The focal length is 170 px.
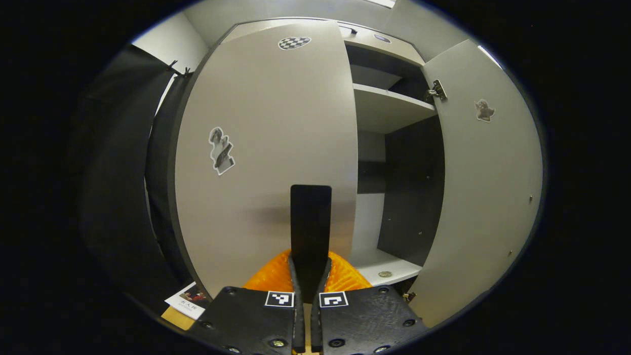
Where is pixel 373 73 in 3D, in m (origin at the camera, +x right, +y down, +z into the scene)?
(0.167, -0.335, 0.344)

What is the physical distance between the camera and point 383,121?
0.378 metres

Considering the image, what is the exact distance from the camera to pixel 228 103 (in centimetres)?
16.8

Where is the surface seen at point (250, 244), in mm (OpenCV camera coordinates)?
(-83, 98, 178)

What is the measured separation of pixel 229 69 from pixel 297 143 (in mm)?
181

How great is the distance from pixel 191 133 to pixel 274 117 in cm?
11.8

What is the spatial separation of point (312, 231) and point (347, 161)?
0.367 feet

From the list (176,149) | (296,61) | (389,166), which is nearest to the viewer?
(176,149)

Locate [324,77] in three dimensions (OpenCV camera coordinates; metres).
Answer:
(0.014, -0.163, 0.188)

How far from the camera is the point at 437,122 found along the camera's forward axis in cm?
25.7

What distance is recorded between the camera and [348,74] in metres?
0.194

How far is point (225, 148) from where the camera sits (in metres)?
0.170

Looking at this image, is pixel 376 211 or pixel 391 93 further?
pixel 376 211

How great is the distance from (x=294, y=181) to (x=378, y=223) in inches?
18.13

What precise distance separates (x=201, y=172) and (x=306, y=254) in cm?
16.5

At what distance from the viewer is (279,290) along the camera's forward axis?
7.3cm

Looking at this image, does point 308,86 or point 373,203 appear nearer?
point 308,86

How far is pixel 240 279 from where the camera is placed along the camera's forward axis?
0.577 ft

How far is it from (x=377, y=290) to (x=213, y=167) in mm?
209

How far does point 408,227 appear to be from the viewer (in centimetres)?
37.0

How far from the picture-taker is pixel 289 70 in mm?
180

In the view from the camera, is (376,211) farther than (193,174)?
Yes

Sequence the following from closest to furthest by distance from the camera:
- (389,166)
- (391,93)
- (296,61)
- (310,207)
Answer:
(310,207) → (296,61) → (391,93) → (389,166)
